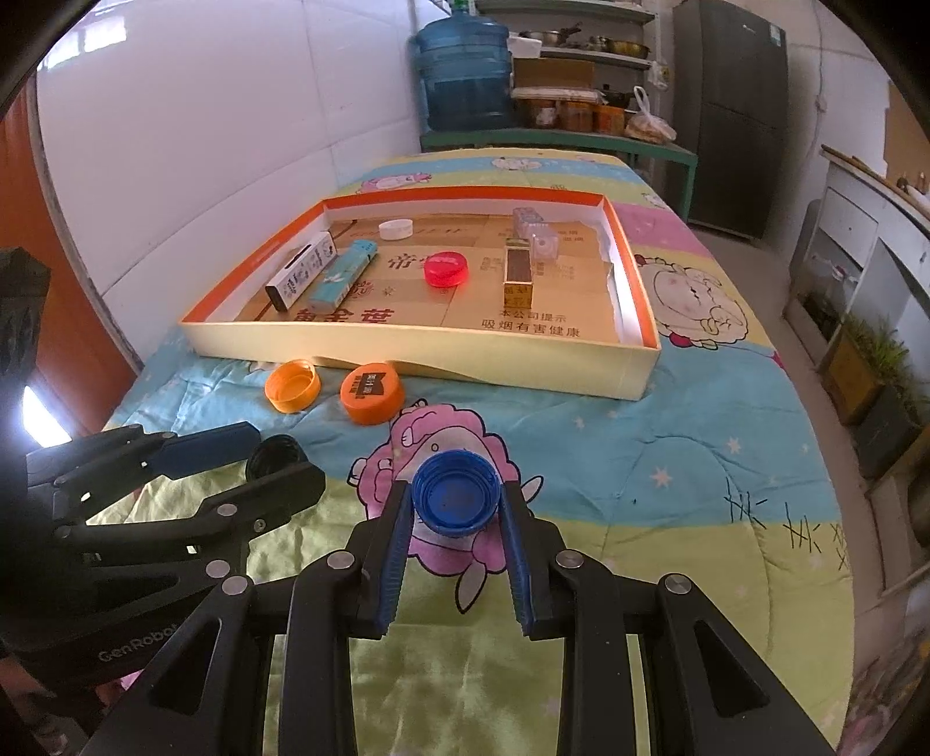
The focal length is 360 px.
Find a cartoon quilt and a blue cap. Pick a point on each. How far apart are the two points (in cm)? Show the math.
Cartoon quilt: pixel (702, 478), depth ≈ 13.0 cm
Blue cap: pixel (457, 487), depth ≈ 12.6 cm
Difference across the image ≈ 10.9 cm
Depth difference = 13.0 − 12.6 = 0.4 cm
Distance = √(difference across the image² + depth difference²) = √(10.9² + 0.4²) = 10.9 cm
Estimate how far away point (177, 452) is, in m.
0.12
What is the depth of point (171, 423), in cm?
18.0
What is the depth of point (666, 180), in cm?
168.0
